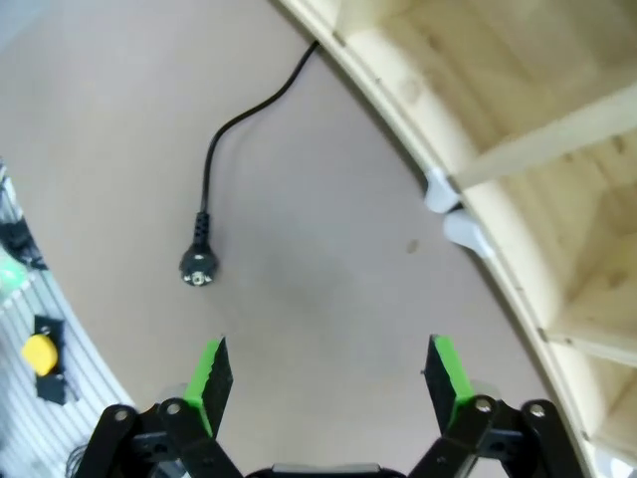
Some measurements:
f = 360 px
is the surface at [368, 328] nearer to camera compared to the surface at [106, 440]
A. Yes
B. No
B. No
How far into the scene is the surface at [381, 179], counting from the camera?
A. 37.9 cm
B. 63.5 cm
A. 37.9 cm
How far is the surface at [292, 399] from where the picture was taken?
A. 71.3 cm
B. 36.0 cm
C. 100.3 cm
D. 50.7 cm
B. 36.0 cm
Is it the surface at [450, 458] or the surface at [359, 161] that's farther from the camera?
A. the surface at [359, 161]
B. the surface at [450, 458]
A. the surface at [359, 161]
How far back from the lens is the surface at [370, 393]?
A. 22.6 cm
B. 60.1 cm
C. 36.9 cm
C. 36.9 cm
